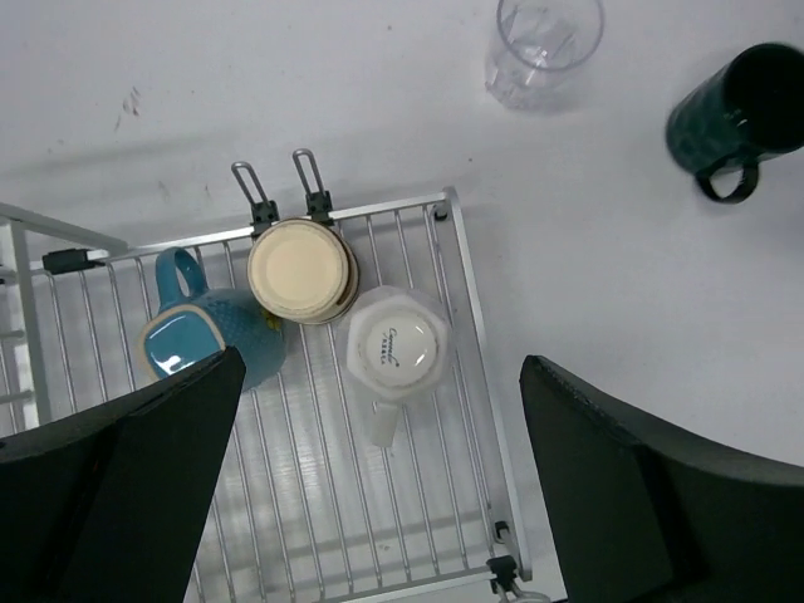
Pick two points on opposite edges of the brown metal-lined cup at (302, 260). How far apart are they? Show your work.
Real size ≈ 6.7 cm
Opposite edges: (302, 219), (302, 323)
Apparent size = 323 - 219 = 104 px
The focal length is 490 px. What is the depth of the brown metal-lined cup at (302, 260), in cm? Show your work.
Depth = focal length * real size / apparent size = 490 * 6.7 / 104 = 31.6 cm
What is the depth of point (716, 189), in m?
0.466
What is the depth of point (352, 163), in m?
0.450
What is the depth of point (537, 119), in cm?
46.0
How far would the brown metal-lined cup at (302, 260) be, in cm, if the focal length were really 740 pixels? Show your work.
Depth = focal length * real size / apparent size = 740 * 6.7 / 104 = 47.7 cm
